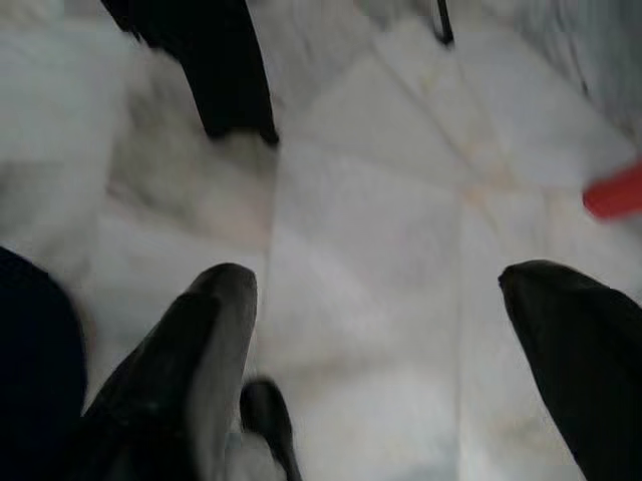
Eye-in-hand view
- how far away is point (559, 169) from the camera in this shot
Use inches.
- 29.7 inches
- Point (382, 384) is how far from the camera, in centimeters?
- 63.6 centimeters
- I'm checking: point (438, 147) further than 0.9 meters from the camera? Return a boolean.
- False
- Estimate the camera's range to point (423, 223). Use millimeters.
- 670 millimeters
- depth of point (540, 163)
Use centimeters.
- 74.6 centimeters
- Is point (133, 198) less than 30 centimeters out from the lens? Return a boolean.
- False
